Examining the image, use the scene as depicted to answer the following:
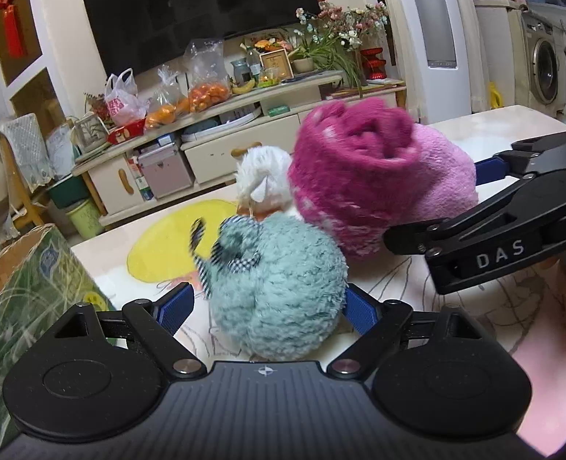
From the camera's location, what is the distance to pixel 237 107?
1.108 metres

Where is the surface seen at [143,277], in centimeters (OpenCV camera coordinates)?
(-13.5, 4.7, 24.6)

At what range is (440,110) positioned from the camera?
1206 millimetres

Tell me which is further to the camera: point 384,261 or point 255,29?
point 255,29

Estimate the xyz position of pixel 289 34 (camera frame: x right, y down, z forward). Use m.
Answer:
(0.043, -0.999, 1.183)

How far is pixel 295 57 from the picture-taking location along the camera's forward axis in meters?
1.208

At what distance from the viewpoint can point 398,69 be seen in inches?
45.33

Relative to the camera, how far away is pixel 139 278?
0.808 feet

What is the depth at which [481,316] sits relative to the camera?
0.140m

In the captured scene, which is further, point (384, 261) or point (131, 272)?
point (131, 272)

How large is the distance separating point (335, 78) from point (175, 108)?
73.4 cm

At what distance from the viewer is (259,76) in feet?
3.801

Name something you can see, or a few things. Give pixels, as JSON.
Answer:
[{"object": "fluffy teal sock ball", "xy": [279, 289]}]

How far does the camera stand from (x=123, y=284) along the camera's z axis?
0.802 feet

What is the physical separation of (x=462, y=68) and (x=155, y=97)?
155.8cm

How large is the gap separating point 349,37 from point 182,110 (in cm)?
88.0

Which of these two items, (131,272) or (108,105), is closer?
(131,272)

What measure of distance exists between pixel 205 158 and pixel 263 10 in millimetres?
820
